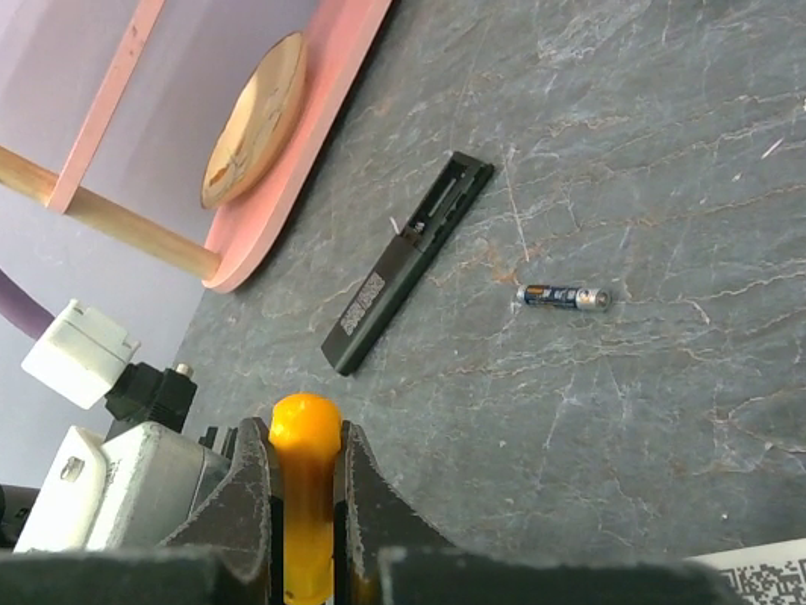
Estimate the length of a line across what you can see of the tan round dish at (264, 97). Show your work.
True size ≈ 17.6 cm
Edge pixels: (221, 203), (303, 38)
Size in the image = √((303 - 221)² + (203 - 38)²) = 184 px
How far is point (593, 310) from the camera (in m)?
0.24
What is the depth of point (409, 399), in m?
0.32
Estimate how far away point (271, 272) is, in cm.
55.5
